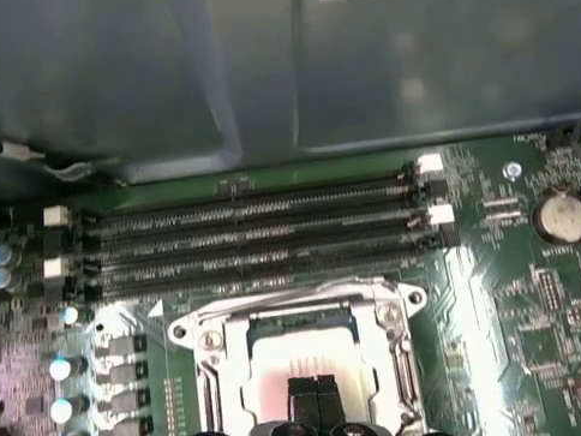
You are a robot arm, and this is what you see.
* **camera depth of pixel (189, 207):** 198mm
* **lens-to-pixel (259, 4) distance:** 105mm
* **pixel (11, 83) or pixel (402, 332) farther away:** pixel (402, 332)
* **pixel (396, 153) distance from viewpoint:** 203mm
